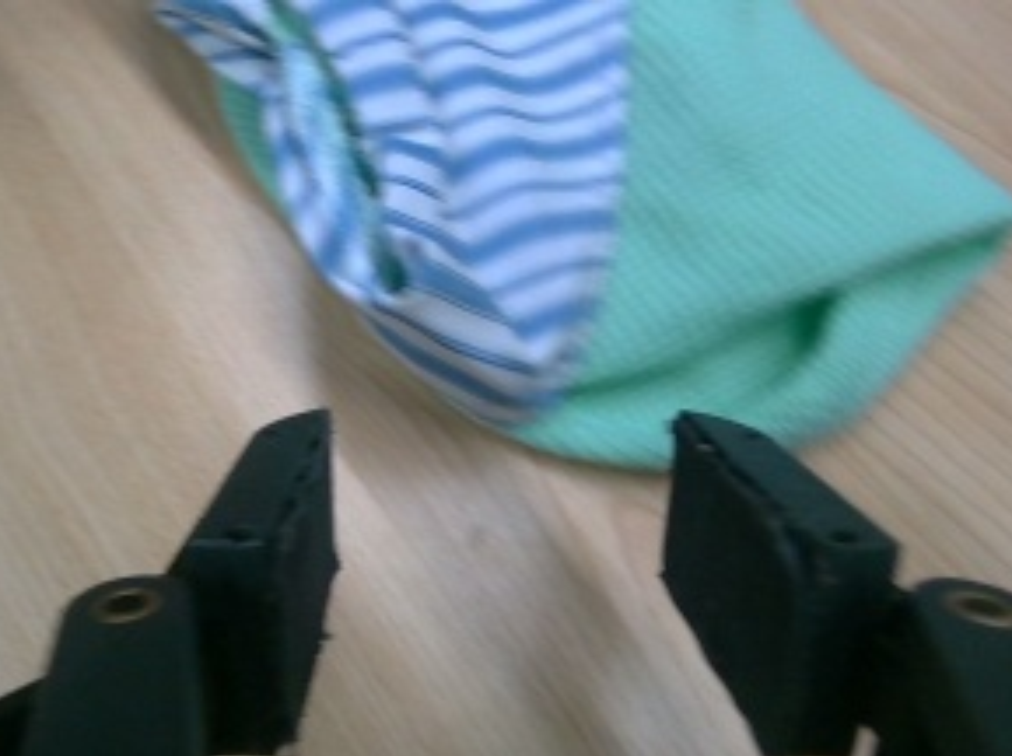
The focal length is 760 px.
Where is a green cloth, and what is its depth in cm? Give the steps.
Position in the image: (817, 225)
Edge pixels: (620, 211), (948, 311)
Size in the image = √((948 - 620)² + (311 - 211)²) = 343 px
Physical size ≈ 7.1 cm
Distance = focal length × physical size / size in the image = 760 × 7.1 / 343 = 15.7 cm
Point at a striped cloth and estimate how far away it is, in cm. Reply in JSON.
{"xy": [446, 106], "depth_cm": 15.0}
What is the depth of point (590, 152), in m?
0.15
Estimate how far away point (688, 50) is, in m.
0.16
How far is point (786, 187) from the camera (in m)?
0.15
